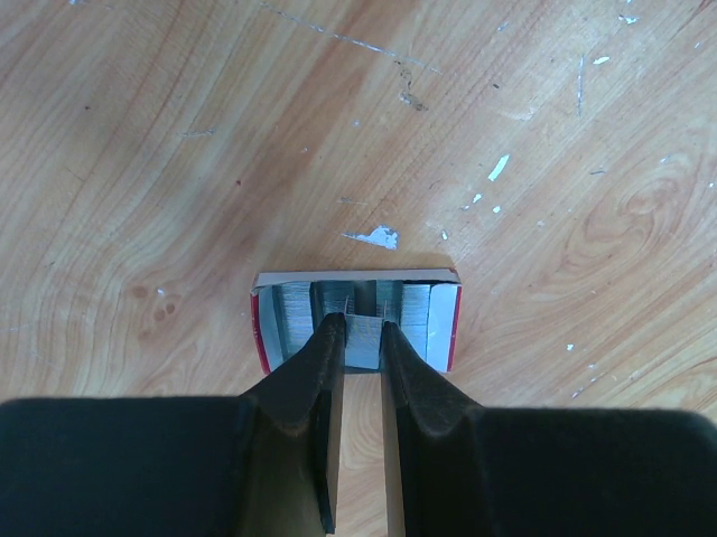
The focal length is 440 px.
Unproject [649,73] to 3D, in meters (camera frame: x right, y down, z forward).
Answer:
(0.079, -0.055, 0.120)

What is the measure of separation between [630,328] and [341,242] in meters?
0.11

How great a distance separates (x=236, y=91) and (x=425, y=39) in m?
0.05

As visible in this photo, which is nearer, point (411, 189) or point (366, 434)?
point (411, 189)

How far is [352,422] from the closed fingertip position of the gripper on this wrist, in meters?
0.06

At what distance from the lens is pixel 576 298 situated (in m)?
0.15

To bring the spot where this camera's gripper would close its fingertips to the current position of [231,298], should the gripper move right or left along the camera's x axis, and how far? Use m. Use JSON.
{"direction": "left", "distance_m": 0.046}

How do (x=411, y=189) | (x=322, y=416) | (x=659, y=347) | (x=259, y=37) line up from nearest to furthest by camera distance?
(x=322, y=416)
(x=259, y=37)
(x=411, y=189)
(x=659, y=347)

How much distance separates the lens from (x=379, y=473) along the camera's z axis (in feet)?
0.66

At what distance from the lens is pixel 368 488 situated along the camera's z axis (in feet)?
0.67

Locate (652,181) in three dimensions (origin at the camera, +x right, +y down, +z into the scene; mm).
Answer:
(90, -28, 135)

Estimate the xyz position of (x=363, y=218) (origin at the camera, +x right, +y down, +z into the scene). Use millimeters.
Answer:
(-1, -17, 139)

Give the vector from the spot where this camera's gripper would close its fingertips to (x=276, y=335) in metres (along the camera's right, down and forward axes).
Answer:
(-0.031, 0.004, 0.006)

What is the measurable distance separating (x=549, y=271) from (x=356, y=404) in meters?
0.09

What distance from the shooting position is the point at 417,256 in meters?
0.15

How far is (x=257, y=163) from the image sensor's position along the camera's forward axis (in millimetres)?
130

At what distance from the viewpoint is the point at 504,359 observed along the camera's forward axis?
0.17 meters

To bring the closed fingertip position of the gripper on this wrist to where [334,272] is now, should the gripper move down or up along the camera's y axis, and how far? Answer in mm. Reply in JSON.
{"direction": "up", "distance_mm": 19}

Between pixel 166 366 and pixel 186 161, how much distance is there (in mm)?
82

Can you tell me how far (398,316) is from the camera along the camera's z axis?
0.15 meters

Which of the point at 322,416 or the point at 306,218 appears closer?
the point at 322,416

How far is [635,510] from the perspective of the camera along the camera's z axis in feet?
0.10

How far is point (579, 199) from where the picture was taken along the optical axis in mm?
137

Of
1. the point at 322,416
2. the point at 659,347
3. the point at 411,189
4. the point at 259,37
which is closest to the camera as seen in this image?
the point at 322,416

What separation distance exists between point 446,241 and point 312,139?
0.05m

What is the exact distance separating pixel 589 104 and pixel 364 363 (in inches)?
4.14

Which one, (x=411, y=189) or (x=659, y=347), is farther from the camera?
(x=659, y=347)
